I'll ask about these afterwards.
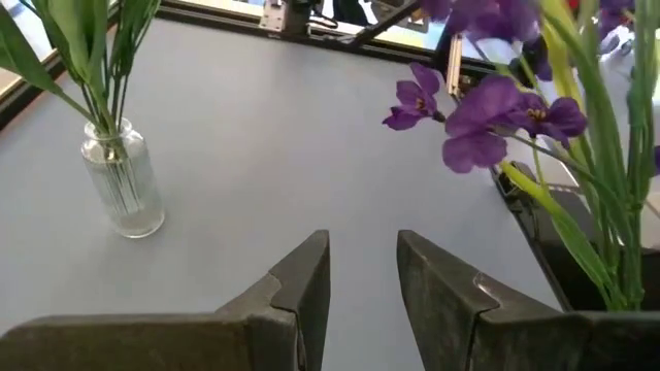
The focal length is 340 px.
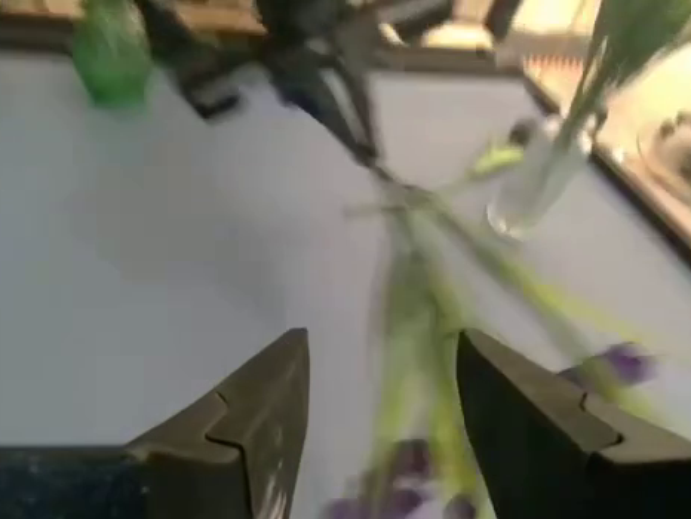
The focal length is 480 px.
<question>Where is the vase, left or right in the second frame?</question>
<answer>Right</answer>
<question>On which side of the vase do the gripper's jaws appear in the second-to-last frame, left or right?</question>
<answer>Right</answer>
